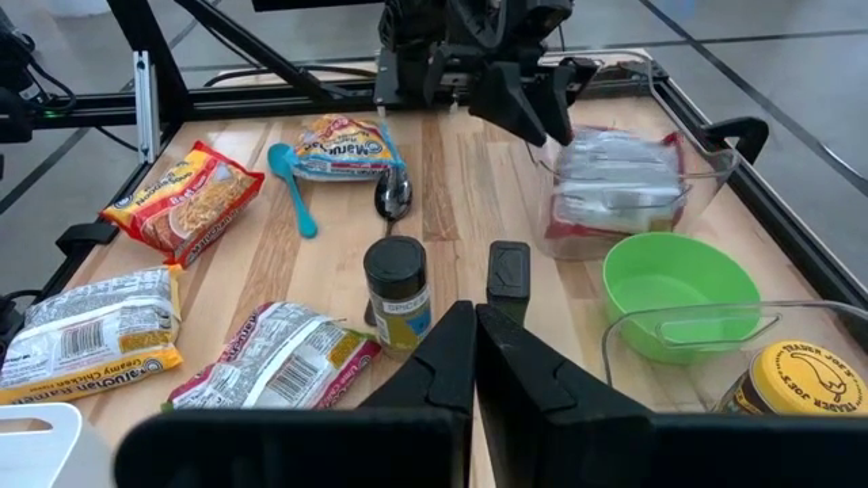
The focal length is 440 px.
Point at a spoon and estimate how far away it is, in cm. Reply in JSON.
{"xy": [278, 161], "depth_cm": 55.0}
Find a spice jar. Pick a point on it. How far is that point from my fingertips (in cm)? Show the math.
Where the fingertips would meet: pixel (477, 322), depth ~ 10.9 cm
Spice jar: pixel (396, 252), depth ~ 30.8 cm
Ahead = object depth - fingertip depth = 30.8 - 10.9 = 19.9 cm
Right of the fingertips ~ -3.7 cm
Down from the fingertips ~ -1.5 cm
Straight-line distance = sqrt(ahead**2 + right**2 + down**2) = sqrt(19.9**2 + (-3.7)**2 + (-1.5)**2) = 20.3 cm
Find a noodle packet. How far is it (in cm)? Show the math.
Location: (176, 214)
Edge pixels: (143, 241), (227, 157)
Apparent span = sqrt((227 - 143)**2 + (241 - 157)**2) = 119 px
Actual span ~ 12.7 cm
Distance from the camera = focal length * actual span / apparent span = 440 * 12.7 / 119 = 47.0 cm
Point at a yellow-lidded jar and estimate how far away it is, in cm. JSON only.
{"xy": [800, 381], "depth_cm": 22.2}
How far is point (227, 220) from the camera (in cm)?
48.1
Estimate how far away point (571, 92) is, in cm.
48.4
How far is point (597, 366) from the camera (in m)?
0.357
